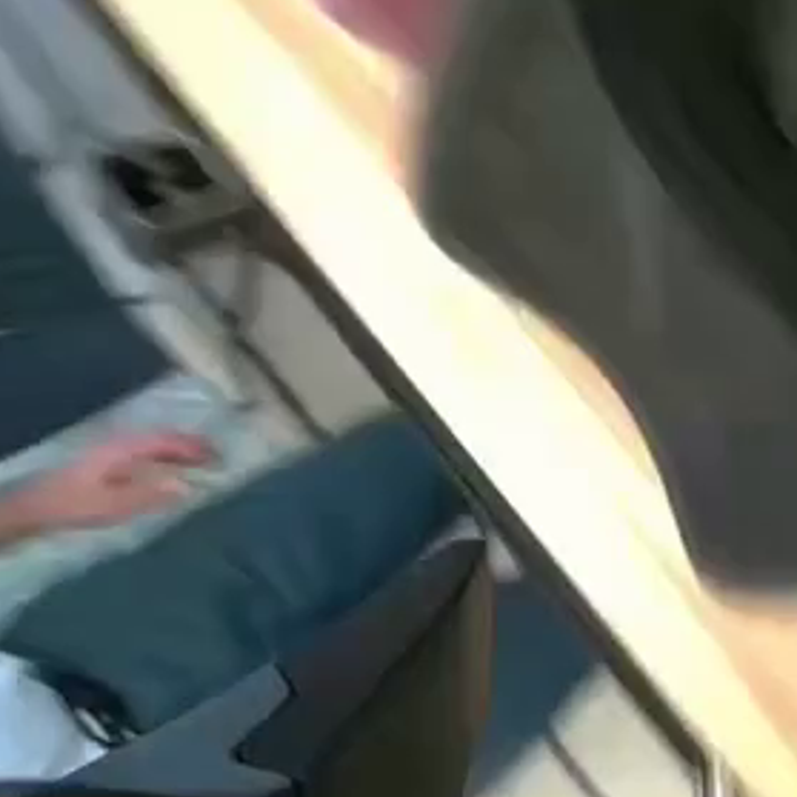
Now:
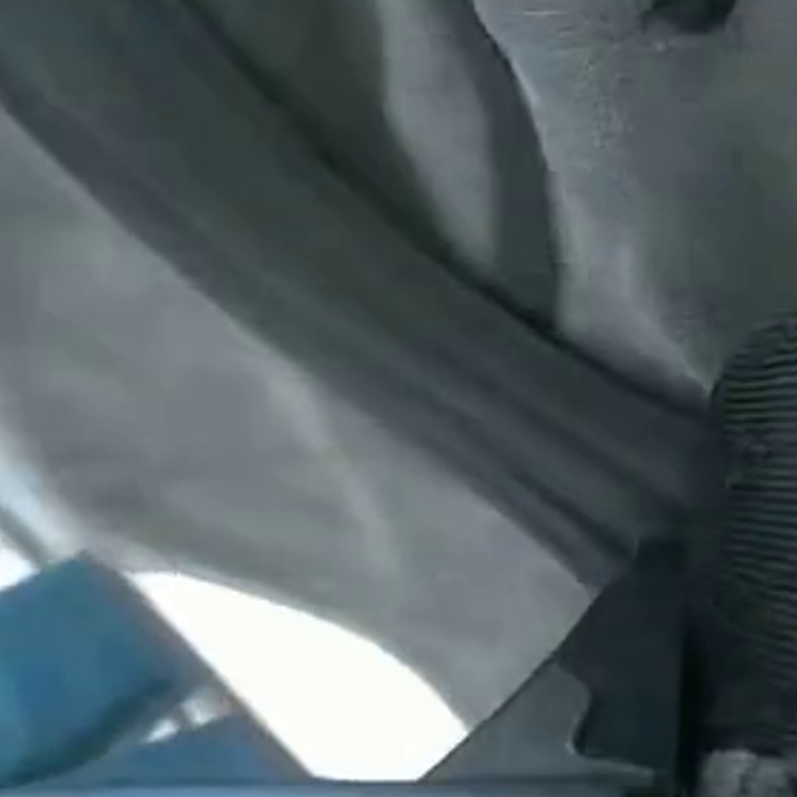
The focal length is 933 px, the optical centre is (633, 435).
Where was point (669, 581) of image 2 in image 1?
on the gripper
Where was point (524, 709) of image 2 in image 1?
on the gripper
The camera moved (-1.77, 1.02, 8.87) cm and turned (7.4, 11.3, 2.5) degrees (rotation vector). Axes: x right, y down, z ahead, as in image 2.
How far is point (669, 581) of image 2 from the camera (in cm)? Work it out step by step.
Match in image 1: it moves with the camera, so can't triangulate
Depth by eye: about 9.1 cm
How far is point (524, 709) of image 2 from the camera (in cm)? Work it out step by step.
Match in image 1: it moves with the camera, so can't triangulate
Depth by eye: about 6.7 cm
